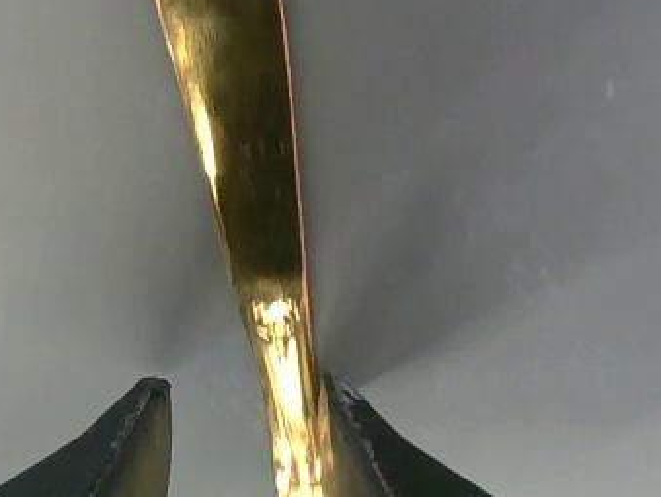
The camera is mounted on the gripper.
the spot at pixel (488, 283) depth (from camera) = 14.0 centimetres
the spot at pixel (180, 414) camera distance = 15.9 centimetres
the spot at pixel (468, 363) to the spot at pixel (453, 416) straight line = 1.3 centimetres
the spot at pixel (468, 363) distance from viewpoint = 14.8 centimetres
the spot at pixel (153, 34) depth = 12.3 centimetres
